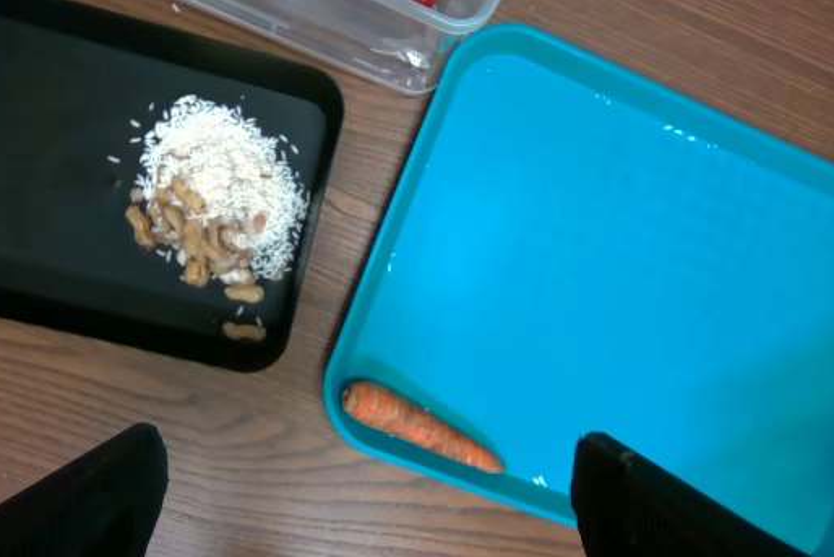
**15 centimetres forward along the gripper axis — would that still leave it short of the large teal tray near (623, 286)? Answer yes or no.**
Yes

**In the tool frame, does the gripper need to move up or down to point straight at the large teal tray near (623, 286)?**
Shift down.

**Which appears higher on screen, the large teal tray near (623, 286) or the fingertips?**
The large teal tray near (623, 286) is higher in the frame.

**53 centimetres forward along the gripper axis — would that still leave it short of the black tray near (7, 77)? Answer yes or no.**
No

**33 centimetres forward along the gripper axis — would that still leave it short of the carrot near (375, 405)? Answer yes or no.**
No

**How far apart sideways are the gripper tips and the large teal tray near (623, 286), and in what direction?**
It's 18.0 centimetres right.

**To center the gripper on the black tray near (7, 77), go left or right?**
Easy: left.

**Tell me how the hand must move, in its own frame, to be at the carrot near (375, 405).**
It's 0.3 centimetres right, 15.4 centimetres down and 19.1 centimetres forward in the gripper's frame.

